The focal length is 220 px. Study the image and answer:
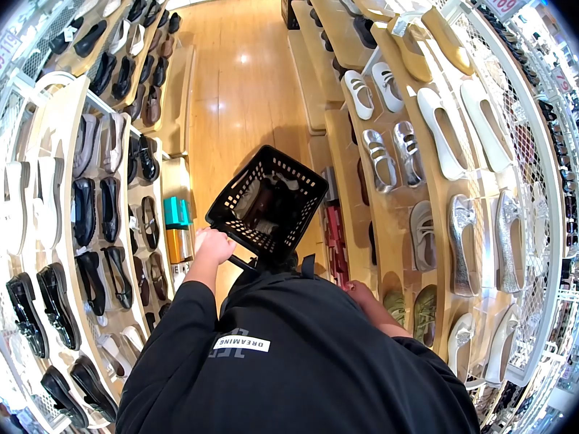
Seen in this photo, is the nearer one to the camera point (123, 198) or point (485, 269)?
point (485, 269)

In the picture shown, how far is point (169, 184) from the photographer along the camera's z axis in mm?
1279

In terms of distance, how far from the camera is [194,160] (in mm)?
1415

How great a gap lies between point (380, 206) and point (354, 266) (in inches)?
15.08

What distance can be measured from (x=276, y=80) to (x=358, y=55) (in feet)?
2.98

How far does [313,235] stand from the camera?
1.51m

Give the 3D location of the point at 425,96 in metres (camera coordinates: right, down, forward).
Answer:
(0.321, -0.281, 0.395)

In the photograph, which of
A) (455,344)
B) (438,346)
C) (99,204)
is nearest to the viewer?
(455,344)

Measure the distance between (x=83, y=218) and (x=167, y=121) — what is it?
1073 millimetres

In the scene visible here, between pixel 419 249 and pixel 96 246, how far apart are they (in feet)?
3.75

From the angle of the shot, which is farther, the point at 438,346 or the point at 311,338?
the point at 438,346

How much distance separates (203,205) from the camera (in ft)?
4.64

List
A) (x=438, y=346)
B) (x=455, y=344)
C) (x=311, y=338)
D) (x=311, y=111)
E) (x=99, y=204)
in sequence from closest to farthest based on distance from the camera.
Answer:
(x=311, y=338) < (x=455, y=344) < (x=438, y=346) < (x=99, y=204) < (x=311, y=111)

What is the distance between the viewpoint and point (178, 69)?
1.33 m

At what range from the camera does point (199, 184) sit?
144.7cm

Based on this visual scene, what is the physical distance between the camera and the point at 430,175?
43.6 centimetres

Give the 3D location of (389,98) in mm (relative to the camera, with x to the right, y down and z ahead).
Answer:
(347, -407, 634)

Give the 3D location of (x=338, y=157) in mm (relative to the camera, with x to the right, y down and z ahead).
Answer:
(244, -295, 1060)

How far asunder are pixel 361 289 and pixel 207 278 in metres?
0.47

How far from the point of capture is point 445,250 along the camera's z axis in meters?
0.41

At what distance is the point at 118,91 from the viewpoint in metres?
0.62

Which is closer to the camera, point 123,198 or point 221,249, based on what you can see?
point 221,249

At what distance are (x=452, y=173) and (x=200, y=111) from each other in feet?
5.33
